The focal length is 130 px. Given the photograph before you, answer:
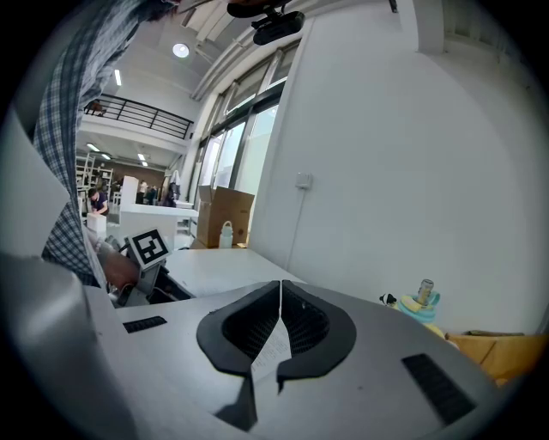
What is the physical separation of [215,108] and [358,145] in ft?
16.155

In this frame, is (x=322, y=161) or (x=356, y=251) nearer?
(x=356, y=251)

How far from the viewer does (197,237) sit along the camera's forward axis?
3.119 ft

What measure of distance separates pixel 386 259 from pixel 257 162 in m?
1.586

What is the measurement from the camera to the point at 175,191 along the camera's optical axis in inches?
111.26

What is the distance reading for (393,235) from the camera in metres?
0.437

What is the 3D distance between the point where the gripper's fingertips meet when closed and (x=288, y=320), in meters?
0.038

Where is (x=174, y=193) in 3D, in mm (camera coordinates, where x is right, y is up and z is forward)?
(-2685, 607, 2784)

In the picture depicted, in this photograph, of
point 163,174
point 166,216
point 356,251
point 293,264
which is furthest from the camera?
point 163,174

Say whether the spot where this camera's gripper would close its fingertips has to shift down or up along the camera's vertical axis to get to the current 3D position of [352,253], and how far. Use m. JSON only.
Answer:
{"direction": "down", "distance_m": 0.114}

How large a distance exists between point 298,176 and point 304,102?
23.80 inches

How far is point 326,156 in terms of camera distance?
65.1cm

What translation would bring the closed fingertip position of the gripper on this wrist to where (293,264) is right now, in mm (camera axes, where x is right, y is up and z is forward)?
(93, -220, 623)

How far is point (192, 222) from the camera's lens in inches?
80.63

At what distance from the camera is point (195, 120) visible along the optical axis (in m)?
3.550

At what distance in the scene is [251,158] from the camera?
5.411ft

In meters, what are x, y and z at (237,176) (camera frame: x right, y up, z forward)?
(-0.603, 0.588, 1.776)

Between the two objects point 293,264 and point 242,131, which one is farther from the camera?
point 242,131

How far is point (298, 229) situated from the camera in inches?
28.86

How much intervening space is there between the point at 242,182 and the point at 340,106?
1457 millimetres

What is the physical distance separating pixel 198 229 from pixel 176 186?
3.007m

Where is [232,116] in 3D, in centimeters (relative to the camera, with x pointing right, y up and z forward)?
(-86.5, 189.2, 199.9)

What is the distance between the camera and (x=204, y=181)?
2.776 meters

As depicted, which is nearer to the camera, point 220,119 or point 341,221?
point 341,221

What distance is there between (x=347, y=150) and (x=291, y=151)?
0.364 metres

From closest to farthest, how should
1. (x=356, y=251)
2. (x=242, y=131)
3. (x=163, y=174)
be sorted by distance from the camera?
(x=356, y=251)
(x=242, y=131)
(x=163, y=174)

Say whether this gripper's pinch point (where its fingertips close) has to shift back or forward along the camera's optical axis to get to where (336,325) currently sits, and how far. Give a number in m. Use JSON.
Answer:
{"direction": "back", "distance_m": 0.055}
